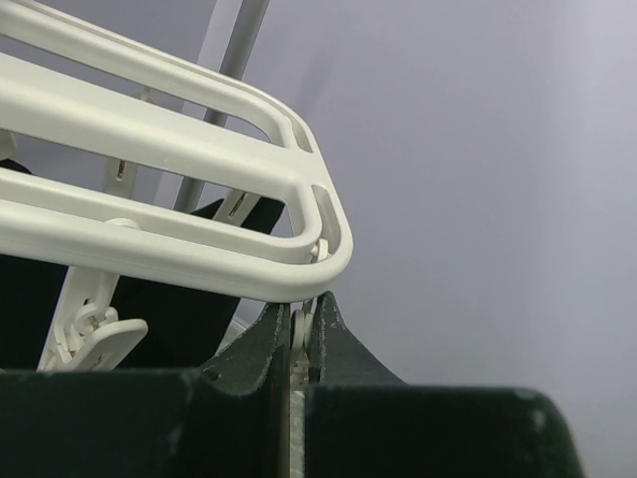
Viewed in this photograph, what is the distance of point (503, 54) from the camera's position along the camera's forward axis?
1.665ft

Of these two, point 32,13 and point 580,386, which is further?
point 580,386

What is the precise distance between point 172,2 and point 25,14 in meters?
0.45

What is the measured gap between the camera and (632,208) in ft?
1.67

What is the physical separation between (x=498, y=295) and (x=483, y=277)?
36 millimetres

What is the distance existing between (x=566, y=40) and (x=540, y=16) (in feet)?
0.13

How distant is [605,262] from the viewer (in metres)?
0.54

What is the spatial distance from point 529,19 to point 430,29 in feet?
0.37

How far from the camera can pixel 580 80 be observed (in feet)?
1.59

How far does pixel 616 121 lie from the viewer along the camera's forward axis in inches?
19.14

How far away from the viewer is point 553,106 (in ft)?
1.66

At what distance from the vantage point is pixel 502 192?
0.56 meters

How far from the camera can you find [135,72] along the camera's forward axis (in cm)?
18.4

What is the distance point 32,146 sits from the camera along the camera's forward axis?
0.51 m

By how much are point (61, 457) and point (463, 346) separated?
0.70 meters

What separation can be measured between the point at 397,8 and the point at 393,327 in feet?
1.53

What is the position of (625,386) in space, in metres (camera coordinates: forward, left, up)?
(0.591, -0.446, -0.213)

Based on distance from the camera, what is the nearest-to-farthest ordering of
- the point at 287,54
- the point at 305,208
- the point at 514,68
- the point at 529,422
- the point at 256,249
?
1. the point at 529,422
2. the point at 256,249
3. the point at 305,208
4. the point at 514,68
5. the point at 287,54

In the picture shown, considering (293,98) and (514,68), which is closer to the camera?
(514,68)

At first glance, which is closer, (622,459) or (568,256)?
(568,256)

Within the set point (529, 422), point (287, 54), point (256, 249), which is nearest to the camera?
point (529, 422)

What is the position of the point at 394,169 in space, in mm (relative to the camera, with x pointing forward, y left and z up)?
(601, -109, 100)

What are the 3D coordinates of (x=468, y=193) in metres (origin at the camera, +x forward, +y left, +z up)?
(0.578, -0.208, 0.062)
